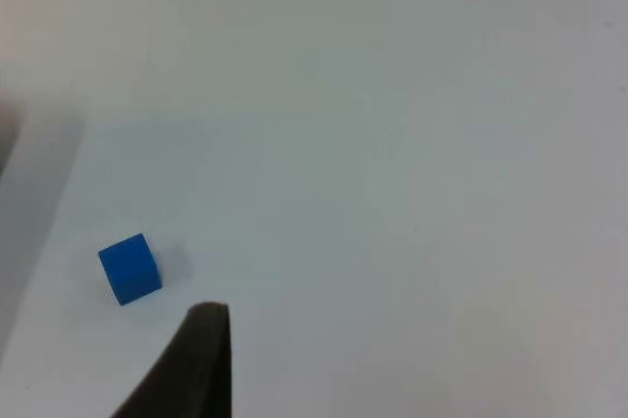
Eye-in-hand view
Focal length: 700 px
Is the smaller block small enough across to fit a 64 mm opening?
Yes.
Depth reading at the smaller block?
425 mm.
